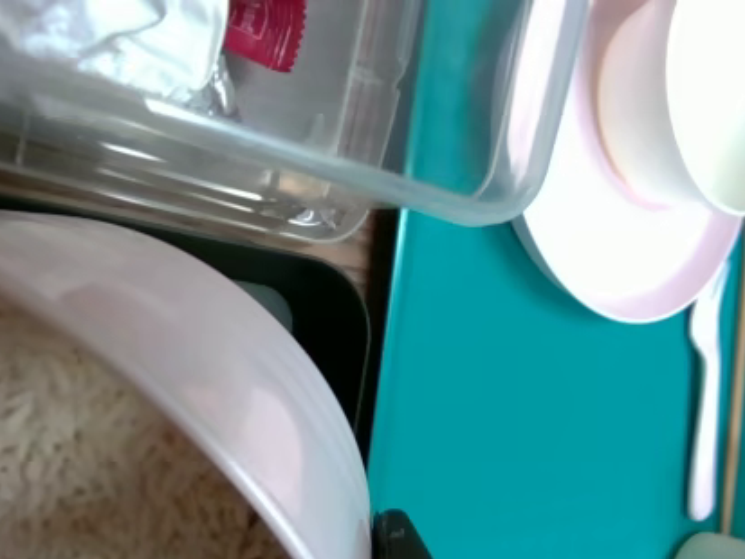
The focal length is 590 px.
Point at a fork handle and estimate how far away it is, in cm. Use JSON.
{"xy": [704, 457], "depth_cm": 35.4}
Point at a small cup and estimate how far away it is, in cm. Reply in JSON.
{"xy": [704, 74], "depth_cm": 27.6}
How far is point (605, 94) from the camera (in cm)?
28.0
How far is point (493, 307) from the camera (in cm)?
27.2
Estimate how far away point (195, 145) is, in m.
0.196
